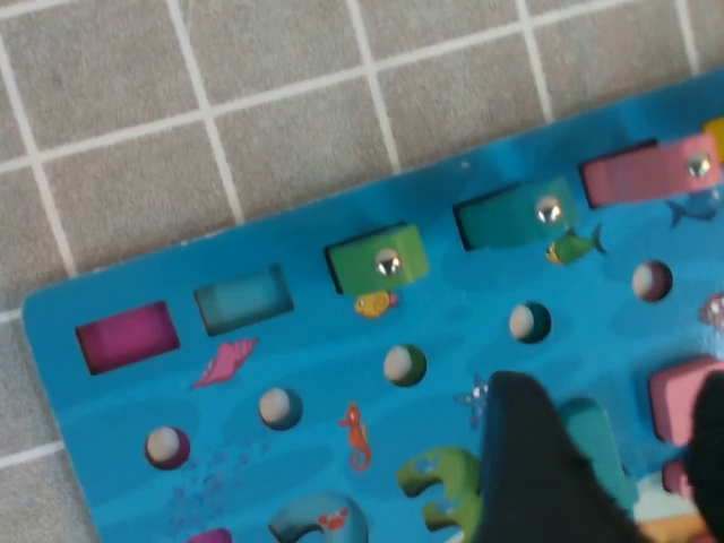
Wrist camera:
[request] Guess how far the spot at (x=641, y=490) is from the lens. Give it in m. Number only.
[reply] 0.218
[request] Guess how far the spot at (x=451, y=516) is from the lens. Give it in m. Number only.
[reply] 0.214
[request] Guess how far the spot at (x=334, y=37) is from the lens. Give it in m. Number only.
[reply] 0.208
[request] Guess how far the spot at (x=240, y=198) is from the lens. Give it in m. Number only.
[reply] 0.206
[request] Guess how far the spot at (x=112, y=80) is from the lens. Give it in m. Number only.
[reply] 0.202
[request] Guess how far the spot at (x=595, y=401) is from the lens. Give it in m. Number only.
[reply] 0.211
